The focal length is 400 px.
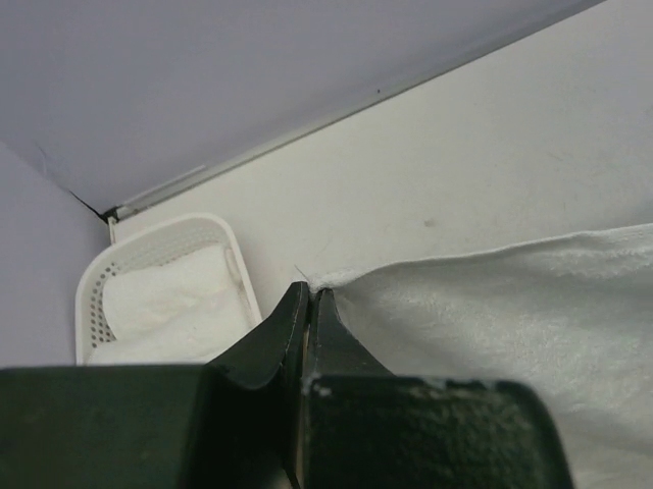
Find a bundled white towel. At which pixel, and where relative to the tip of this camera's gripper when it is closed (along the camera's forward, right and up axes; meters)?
[174,307], offset (0.395, -0.198, -0.062)

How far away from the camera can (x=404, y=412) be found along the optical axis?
3.1 cm

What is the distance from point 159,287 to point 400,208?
0.367 metres

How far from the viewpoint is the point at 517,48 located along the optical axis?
2.333ft

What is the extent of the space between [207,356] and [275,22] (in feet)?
1.515

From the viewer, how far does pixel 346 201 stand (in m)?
0.638

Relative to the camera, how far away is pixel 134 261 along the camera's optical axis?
0.601 meters

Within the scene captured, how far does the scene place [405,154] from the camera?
2.153ft

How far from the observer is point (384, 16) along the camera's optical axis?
0.616 m

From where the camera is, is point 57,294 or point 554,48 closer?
point 57,294

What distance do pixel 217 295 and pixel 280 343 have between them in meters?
0.457

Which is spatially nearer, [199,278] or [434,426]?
[434,426]

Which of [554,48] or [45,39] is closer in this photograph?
[45,39]

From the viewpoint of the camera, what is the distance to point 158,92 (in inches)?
23.15

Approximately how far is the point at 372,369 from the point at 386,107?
699mm

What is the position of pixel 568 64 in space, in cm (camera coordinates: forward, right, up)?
(67.0, 41.3, 31.2)

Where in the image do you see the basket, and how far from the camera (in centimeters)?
(95, 295), 57.6 centimeters

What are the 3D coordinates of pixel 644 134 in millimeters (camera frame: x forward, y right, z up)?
(582, 470, 168)

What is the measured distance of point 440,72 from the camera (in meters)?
0.724
